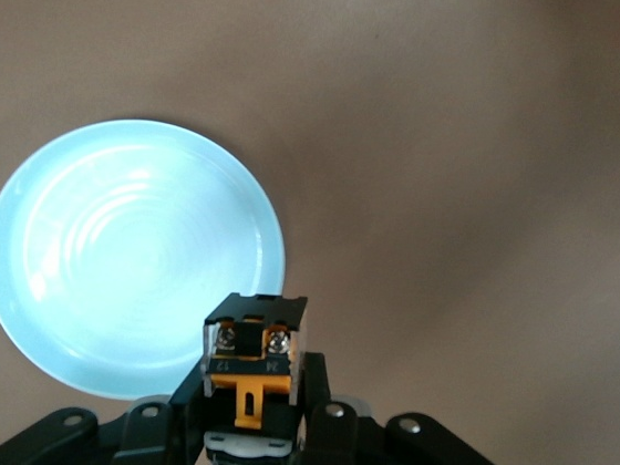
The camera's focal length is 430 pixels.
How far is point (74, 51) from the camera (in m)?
0.26
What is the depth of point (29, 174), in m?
0.26
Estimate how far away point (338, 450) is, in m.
0.10
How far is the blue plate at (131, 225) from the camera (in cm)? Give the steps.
Physical span: about 18.3 cm
Opposite edges: (20, 348), (230, 155)
Span in pixels = sqrt((230 - 20)^2 + (348 - 155)^2) = 285 px
Distance = focal length * physical span / span in pixels = 430 * 18.3 / 285 = 27.6 cm
